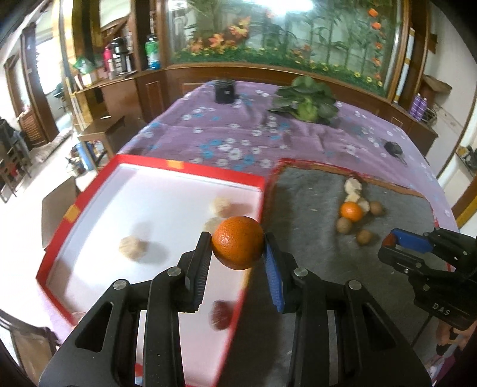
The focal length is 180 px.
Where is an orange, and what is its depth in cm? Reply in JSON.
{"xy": [237, 239], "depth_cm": 10.0}
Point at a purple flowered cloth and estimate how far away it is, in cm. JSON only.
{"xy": [244, 137], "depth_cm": 35.6}
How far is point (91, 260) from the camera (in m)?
0.170
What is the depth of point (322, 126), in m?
0.381
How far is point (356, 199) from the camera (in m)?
0.226
